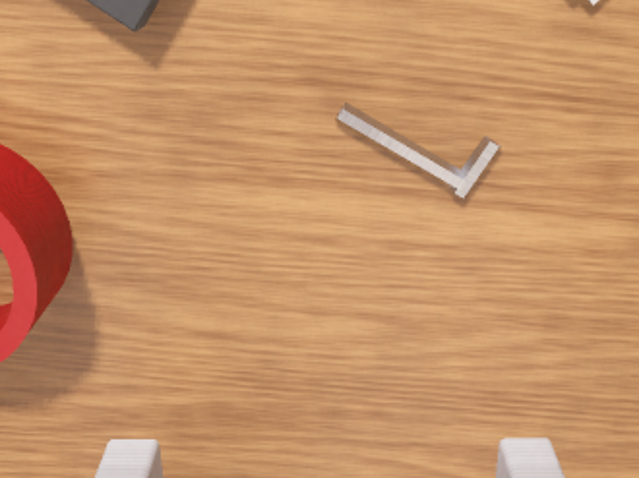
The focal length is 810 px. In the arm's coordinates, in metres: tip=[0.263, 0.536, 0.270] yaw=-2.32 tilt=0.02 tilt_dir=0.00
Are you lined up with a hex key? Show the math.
Hex key: pixel (421, 155)
Spot straight below the gripper: (336, 154)
Gap right in the image ≈ 0.036 m
Gap up in the image ≈ 0.002 m
Image right, in the arm's axes = (cos(yaw), sin(yaw)) = (cos(-2.32), sin(-2.32)) = (-0.681, -0.732)
Image up, in the arm's axes = (-sin(yaw), cos(yaw)) = (0.732, -0.681)
Move = gap right · image right + gap up · image up = 0.036 · (-0.681, -0.732) + 0.002 · (0.732, -0.681) = (-0.023, -0.028) m
New position = tip + move = (0.263, 0.536) + (-0.023, -0.028) = (0.240, 0.508) m
Distance to move = √((-0.023)² + (-0.028)²) = 0.036 m
Lined up (within 0.02 m)? 0.036 ≥ 0.02, so no
